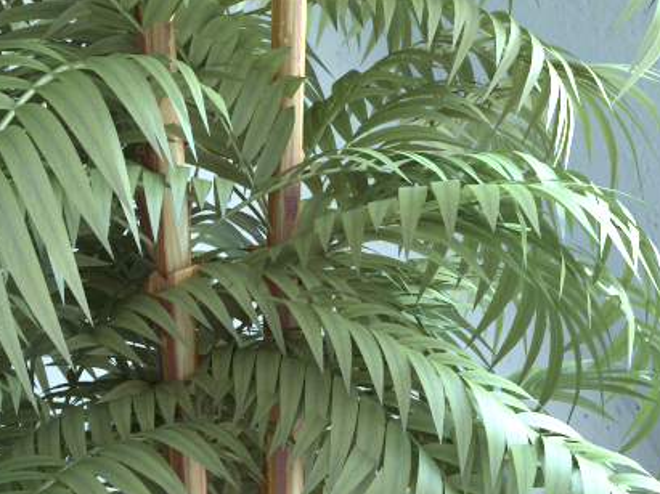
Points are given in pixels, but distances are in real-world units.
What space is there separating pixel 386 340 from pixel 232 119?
7.8 inches

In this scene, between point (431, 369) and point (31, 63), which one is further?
point (431, 369)

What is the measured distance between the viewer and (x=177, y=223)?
3.04 ft

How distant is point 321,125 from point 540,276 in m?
0.22

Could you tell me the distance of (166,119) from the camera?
0.92 meters

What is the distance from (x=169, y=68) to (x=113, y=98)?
5cm

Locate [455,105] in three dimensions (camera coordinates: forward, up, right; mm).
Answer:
(1093, 109, 96)

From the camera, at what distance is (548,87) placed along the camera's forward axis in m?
1.09

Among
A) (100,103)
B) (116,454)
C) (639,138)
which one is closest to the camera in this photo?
(100,103)

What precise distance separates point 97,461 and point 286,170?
0.23 metres

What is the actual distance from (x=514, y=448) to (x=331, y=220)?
177 millimetres

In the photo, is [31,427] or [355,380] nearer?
[355,380]

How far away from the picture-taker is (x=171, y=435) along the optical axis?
2.78 feet

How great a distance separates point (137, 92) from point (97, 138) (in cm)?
5

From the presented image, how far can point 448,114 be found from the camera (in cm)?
112

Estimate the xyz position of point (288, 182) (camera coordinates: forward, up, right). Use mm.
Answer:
(963, 44, -28)

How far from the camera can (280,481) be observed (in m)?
0.99

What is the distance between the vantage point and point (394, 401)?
870 mm

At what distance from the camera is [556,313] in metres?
1.02

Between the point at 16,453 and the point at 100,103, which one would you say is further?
the point at 16,453

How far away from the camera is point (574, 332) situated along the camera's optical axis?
101cm

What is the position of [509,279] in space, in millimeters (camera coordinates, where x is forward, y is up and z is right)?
(1061, -24, 132)

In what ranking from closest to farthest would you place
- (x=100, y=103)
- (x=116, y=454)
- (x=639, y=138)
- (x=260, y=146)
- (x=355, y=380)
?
(x=100, y=103), (x=116, y=454), (x=355, y=380), (x=260, y=146), (x=639, y=138)
